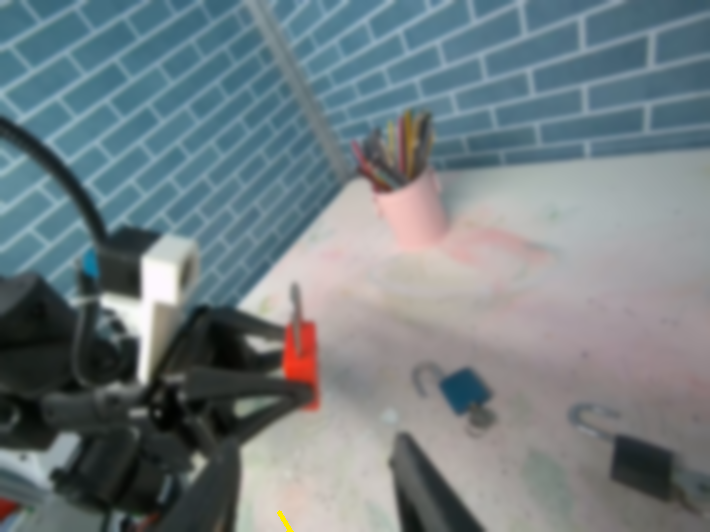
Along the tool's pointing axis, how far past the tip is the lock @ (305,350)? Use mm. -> 93
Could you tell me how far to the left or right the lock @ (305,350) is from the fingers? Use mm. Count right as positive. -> -2
